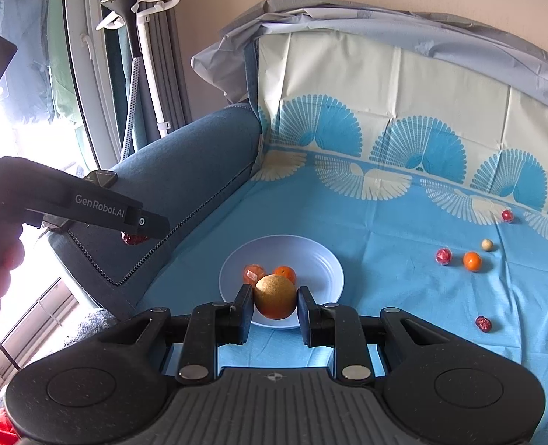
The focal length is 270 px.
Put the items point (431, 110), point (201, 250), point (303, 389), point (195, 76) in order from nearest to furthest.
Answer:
1. point (303, 389)
2. point (201, 250)
3. point (431, 110)
4. point (195, 76)

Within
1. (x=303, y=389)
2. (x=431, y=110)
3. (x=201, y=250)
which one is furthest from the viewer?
(x=431, y=110)

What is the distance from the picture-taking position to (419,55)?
519 millimetres

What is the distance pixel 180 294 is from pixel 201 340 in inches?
14.52

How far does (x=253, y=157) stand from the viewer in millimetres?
734

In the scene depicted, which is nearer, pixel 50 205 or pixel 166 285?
pixel 50 205

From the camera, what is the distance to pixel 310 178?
2.284ft

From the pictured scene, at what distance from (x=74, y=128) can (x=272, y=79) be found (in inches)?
47.79

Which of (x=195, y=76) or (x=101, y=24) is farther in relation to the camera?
(x=195, y=76)

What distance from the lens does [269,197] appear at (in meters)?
0.641

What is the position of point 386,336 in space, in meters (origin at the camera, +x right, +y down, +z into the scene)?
(0.038, 0.038, 0.082)

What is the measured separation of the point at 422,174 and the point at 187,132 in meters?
0.599

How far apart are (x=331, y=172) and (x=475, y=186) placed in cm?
40.4

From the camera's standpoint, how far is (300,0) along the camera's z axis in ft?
1.940

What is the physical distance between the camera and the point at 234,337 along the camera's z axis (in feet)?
0.307

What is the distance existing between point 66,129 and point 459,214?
1.863 meters

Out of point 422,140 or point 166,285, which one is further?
point 422,140

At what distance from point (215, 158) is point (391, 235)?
1.353 ft

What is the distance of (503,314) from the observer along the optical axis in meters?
0.319

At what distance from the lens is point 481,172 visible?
568mm

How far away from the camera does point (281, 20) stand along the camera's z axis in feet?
2.036

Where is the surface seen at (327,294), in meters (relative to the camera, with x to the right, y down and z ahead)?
(0.081, 0.107, 0.399)

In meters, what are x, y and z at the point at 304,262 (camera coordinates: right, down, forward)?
(0.052, 0.067, 0.462)
